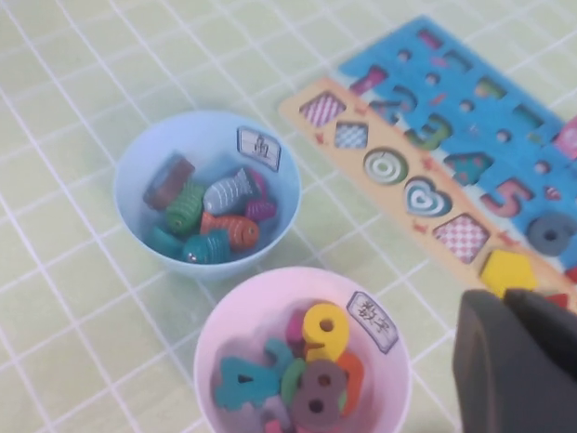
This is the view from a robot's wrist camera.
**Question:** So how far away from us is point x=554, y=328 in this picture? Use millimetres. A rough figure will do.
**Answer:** 96 millimeters.

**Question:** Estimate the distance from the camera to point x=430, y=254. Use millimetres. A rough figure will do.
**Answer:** 409 millimeters.

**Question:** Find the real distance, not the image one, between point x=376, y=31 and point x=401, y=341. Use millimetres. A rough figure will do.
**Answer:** 323 millimeters.

